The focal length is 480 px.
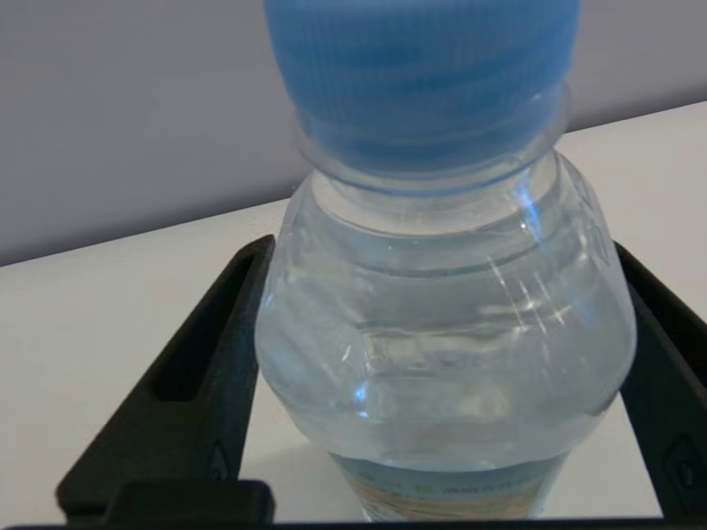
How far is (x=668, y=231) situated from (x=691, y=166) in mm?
59

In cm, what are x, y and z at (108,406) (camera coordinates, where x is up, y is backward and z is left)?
(-6.5, -22.5, 11.1)

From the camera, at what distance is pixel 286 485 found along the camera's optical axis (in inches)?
7.32

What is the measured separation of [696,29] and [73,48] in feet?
1.084

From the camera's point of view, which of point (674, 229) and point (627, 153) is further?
point (627, 153)

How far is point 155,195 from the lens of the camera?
29.1 cm

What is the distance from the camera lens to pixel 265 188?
29.9 centimetres

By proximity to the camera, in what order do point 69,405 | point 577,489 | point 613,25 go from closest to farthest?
point 577,489 → point 69,405 → point 613,25

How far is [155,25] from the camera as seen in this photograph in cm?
22.2

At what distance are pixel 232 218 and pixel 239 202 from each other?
0.038 feet

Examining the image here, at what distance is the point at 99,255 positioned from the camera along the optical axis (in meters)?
0.296

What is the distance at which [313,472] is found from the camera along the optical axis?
188mm

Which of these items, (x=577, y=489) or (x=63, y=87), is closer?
(x=577, y=489)

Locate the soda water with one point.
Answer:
(444,323)

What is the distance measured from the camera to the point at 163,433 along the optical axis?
0.070 m

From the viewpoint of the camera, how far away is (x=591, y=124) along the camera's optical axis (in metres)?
0.303

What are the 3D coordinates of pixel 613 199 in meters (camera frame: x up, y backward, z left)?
(0.037, -0.255, -0.146)

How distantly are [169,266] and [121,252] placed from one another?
0.038 metres
